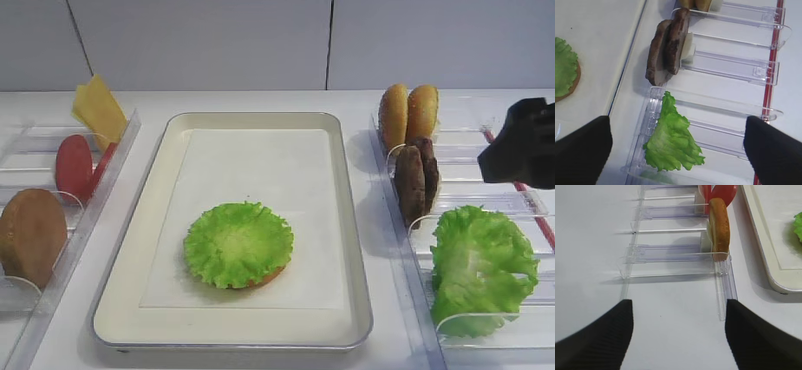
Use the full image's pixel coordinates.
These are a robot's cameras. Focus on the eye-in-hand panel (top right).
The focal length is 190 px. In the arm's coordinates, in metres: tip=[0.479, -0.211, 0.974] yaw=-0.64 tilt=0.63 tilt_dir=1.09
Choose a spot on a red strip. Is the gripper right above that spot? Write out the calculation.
Red strip: at (769, 77)
Spot straight below the gripper: (687, 136)
Offset right in the image ~ 0.124 m
Offset up in the image ~ 0.090 m
Image right, in the arm's axes = (cos(yaw), sin(yaw)) = (cos(-0.64), sin(-0.64)) = (0.802, -0.597)
Image up, in the arm's axes = (-sin(yaw), cos(yaw)) = (0.597, 0.802)
Move = offset right * image right + offset up * image up = 0.124 * (0.802, -0.597) + 0.090 * (0.597, 0.802) = (0.153, -0.002) m
New position = tip + move = (0.479, -0.211) + (0.153, -0.002) = (0.632, -0.213) m
Length of the move = sqrt(0.153**2 + (-0.002)**2) = 0.153 m
Lined up (within 0.02 m)? 0.153 >= 0.02, so no
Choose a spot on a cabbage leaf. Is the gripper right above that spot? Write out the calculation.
Cabbage leaf: at (672, 143)
Spot straight below the gripper: (687, 136)
Offset right in the image ~ -0.018 m
Offset up in the image ~ -0.007 m
Image right, in the arm's axes = (cos(yaw), sin(yaw)) = (cos(-0.64), sin(-0.64)) = (0.802, -0.597)
Image up, in the arm's axes = (-sin(yaw), cos(yaw)) = (0.597, 0.802)
Move = offset right * image right + offset up * image up = -0.018 * (0.802, -0.597) + (-0.007) * (0.597, 0.802) = (-0.019, 0.005) m
New position = tip + move = (0.479, -0.211) + (-0.019, 0.005) = (0.460, -0.206) m
Length of the move = sqrt((-0.019)**2 + 0.005**2) = 0.01965 m
Lined up (within 0.02 m)? 0.01965 < 0.02, so yes
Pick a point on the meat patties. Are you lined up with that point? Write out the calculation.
Meat patties: at (667, 52)
Spot straight below the gripper: (687, 136)
Offset right in the image ~ -0.023 m
Offset up in the image ~ 0.098 m
Image right, in the arm's axes = (cos(yaw), sin(yaw)) = (cos(-0.64), sin(-0.64)) = (0.802, -0.597)
Image up, in the arm's axes = (-sin(yaw), cos(yaw)) = (0.597, 0.802)
Move = offset right * image right + offset up * image up = -0.023 * (0.802, -0.597) + 0.098 * (0.597, 0.802) = (0.040, 0.092) m
New position = tip + move = (0.479, -0.211) + (0.040, 0.092) = (0.519, -0.119) m
Length of the move = sqrt(0.040**2 + 0.092**2) = 0.100 m
Lined up (within 0.02 m)? 0.100 >= 0.02, so no
